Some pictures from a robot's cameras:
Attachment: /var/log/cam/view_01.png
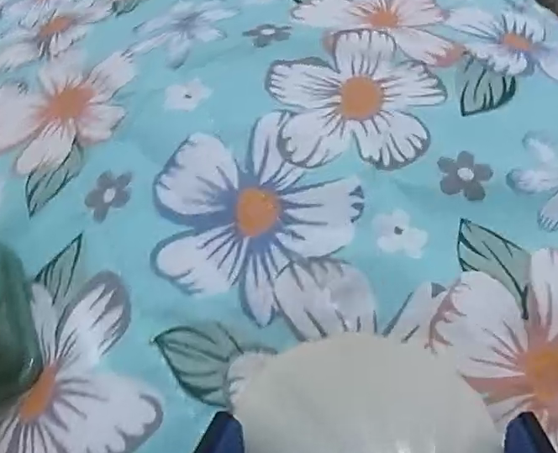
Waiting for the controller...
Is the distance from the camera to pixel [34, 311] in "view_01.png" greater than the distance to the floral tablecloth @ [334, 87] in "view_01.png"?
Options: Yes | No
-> No
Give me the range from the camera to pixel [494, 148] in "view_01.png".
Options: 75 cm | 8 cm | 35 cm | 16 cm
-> 16 cm
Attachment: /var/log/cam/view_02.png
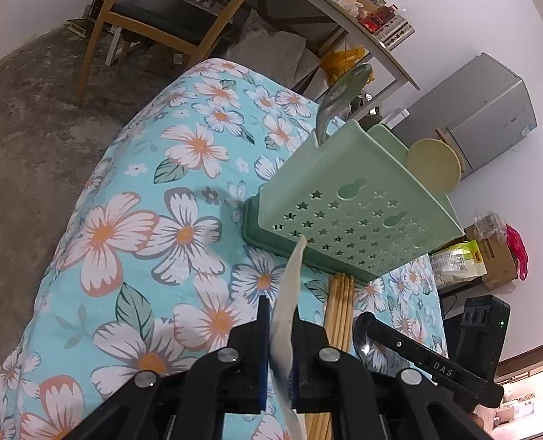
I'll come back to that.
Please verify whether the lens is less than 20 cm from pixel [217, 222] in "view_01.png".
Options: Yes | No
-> Yes
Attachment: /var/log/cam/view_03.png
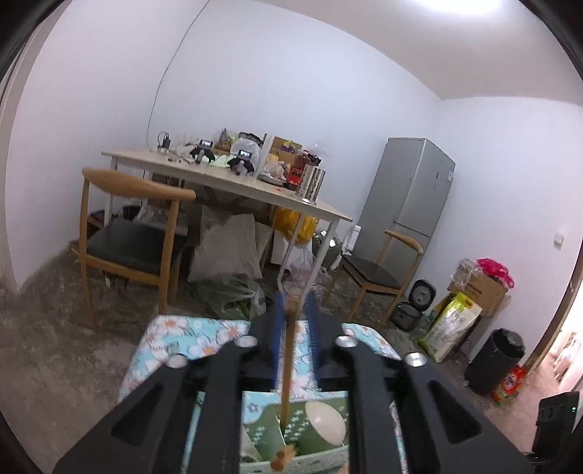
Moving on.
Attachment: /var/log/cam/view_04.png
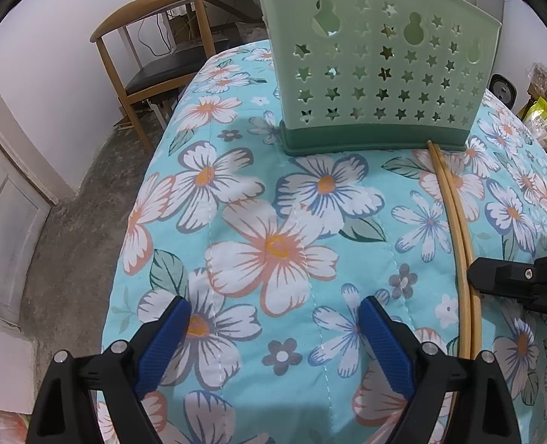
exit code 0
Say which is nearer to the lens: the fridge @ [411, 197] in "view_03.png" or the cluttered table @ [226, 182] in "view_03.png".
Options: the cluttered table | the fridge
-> the cluttered table
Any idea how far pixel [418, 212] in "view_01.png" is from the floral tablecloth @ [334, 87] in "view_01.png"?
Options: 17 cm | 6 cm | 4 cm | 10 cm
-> 6 cm
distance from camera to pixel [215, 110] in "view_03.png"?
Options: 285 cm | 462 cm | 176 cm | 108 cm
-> 176 cm
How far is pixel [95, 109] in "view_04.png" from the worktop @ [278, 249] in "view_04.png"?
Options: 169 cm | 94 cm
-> 169 cm
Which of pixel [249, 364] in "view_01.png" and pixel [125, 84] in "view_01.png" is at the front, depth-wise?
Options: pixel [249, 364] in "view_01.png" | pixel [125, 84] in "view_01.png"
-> pixel [249, 364] in "view_01.png"
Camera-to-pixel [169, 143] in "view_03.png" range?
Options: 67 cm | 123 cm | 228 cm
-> 123 cm
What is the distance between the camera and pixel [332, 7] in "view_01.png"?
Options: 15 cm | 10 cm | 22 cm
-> 22 cm
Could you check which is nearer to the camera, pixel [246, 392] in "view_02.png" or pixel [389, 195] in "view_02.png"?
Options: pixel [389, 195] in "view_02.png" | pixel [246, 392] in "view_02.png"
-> pixel [246, 392] in "view_02.png"
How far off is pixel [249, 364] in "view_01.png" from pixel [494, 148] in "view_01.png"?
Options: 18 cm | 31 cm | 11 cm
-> 11 cm
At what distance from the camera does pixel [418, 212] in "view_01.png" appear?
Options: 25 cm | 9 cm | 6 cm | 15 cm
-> 15 cm
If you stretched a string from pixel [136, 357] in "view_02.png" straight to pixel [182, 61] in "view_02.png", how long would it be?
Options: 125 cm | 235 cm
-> 125 cm
